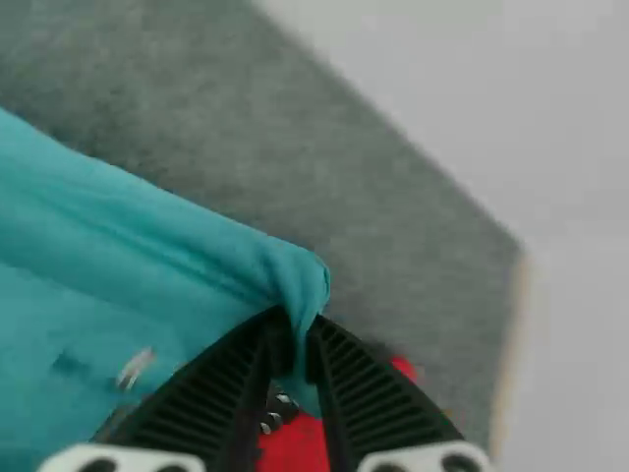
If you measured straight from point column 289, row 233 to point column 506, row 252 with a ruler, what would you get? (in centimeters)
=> Just about 37.5 centimeters.
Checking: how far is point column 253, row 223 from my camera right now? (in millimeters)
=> Around 393 millimeters.
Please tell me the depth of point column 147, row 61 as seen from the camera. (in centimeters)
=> Looks like 36.1 centimeters.
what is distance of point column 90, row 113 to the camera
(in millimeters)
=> Approximately 327 millimeters.
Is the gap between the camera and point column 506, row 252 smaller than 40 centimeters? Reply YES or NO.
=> NO.
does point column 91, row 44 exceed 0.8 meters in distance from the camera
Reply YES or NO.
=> NO.
